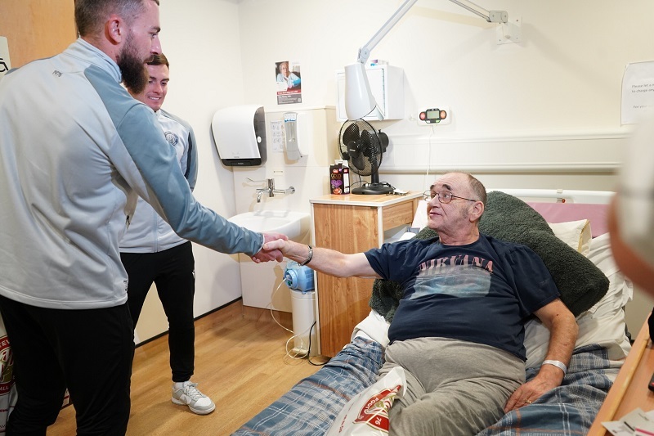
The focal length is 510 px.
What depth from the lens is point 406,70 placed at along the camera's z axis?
3217 mm

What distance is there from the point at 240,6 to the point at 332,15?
2.73 feet

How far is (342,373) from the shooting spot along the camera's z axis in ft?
6.12

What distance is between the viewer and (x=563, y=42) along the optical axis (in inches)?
108

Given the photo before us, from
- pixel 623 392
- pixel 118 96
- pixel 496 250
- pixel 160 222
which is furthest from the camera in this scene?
pixel 160 222

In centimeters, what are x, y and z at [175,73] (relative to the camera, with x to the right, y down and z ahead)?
(-100, -95, 338)

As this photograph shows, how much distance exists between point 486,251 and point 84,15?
153 cm

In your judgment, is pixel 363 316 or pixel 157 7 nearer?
pixel 157 7

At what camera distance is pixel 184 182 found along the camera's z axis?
1514 mm

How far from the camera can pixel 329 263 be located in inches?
80.6

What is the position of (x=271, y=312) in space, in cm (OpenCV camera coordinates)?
(-40, 69, 374)

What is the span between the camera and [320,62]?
11.6 ft

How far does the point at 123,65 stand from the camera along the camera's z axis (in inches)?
58.4

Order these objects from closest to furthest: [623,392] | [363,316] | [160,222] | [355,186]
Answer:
[623,392] < [160,222] < [363,316] < [355,186]

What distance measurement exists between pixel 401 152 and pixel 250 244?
5.70 feet

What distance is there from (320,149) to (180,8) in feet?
4.29

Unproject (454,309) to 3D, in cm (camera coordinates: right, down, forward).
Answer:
(45, 32, 181)

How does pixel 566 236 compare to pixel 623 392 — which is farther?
pixel 566 236

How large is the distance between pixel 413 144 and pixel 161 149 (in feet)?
6.86

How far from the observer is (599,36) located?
8.68 feet

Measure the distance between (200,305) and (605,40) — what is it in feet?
9.74

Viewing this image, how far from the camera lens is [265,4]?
3.70m

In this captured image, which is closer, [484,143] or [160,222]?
[160,222]
